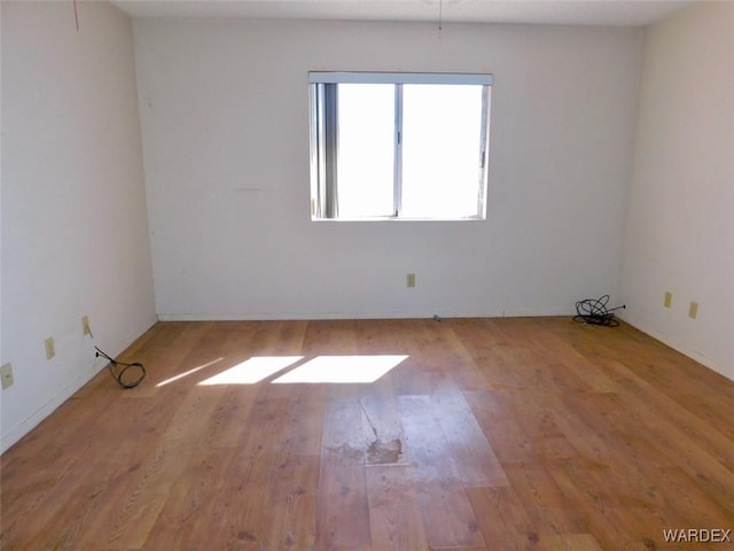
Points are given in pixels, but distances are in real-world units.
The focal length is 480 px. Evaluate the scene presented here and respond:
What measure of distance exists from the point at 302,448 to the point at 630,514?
1366mm

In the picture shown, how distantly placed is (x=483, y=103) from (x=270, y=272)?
2259 millimetres

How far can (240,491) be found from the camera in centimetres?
192

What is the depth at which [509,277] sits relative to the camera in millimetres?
4129

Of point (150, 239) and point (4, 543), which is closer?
point (4, 543)

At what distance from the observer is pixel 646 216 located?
12.5 feet

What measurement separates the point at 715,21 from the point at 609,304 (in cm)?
222

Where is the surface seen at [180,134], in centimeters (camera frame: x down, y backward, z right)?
(-111, -376, -148)

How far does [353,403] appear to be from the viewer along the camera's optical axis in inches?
104

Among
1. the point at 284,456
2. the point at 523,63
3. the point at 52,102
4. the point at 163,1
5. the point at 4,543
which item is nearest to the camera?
the point at 4,543

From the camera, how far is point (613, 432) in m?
2.35

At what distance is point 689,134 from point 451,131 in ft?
5.56

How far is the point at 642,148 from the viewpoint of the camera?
12.6 feet

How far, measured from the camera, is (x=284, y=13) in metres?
3.46

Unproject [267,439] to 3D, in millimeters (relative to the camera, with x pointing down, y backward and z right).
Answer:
(790, -2299, -480)

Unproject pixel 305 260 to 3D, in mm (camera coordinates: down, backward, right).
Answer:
(-130, -4004, -517)

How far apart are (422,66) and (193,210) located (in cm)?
217

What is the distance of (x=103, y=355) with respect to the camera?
311 cm

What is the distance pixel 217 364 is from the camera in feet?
10.5

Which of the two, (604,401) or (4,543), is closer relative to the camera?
(4,543)

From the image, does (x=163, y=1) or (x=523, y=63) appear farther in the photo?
(x=523, y=63)

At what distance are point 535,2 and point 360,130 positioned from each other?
60.0 inches

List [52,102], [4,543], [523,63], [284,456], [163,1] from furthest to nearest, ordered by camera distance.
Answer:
1. [523,63]
2. [163,1]
3. [52,102]
4. [284,456]
5. [4,543]
